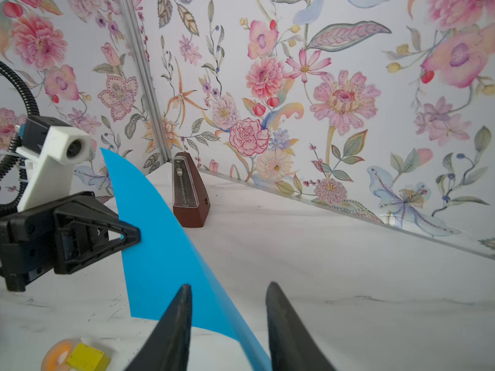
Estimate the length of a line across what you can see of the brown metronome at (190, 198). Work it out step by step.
Actual span ~ 19.8 cm
Endpoints: (190, 156), (191, 228)
Span in the image = sqrt((191 - 190)**2 + (228 - 156)**2) = 72 px
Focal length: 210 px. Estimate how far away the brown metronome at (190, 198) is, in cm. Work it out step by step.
Distance from the camera = focal length * actual span / span in the image = 210 * 19.8 / 72 = 57.8 cm
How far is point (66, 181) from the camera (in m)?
0.23
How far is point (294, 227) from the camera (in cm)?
57.8
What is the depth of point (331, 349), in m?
0.35
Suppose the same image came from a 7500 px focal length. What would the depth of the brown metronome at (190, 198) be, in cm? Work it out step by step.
Distance from the camera = focal length * actual span / span in the image = 7500 * 19.8 / 72 = 2062.5 cm
